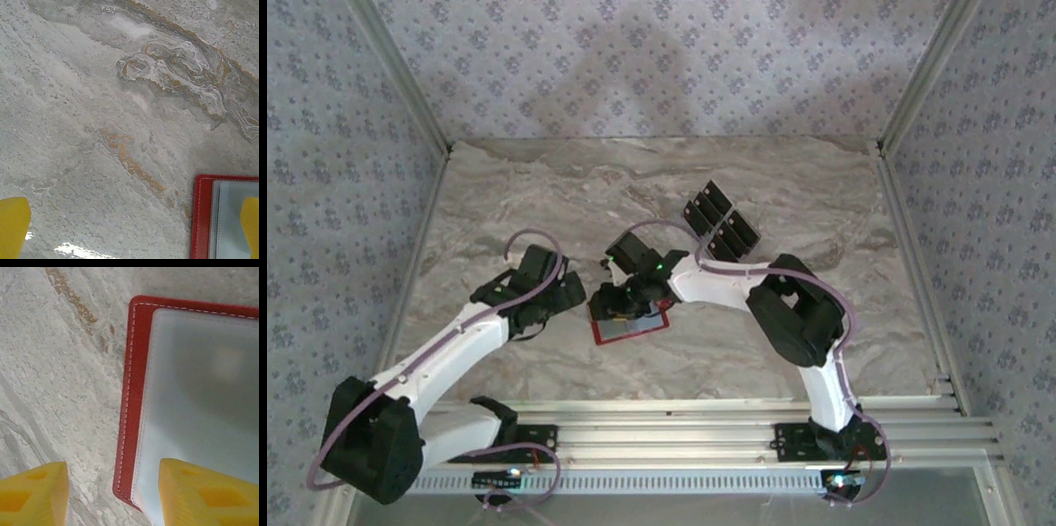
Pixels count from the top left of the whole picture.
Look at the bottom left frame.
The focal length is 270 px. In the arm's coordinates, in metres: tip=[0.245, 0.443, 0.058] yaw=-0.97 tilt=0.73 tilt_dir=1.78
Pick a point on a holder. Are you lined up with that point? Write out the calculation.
Holder: pixel (127, 412)
Where the gripper would land if lowered vertically: (155, 443)
Offset right in the picture ~ -0.018 m
Offset up in the picture ~ 0.010 m
Picture right, in the arm's axes = (cos(yaw), sin(yaw)) = (cos(-0.97), sin(-0.97)) = (0.565, -0.825)
Picture up, in the arm's axes = (-sin(yaw), cos(yaw)) = (0.825, 0.565)
Move = offset right * picture right + offset up * picture up = -0.018 * (0.565, -0.825) + 0.010 * (0.825, 0.565) = (-0.002, 0.020) m
Goal = tip + move = (0.245, 0.443) + (-0.002, 0.020) = (0.243, 0.463) m
Distance to move = sqrt((-0.002)**2 + 0.020**2) = 0.02010 m
Lined up (within 0.02 m)? 0.02010 >= 0.02, so no
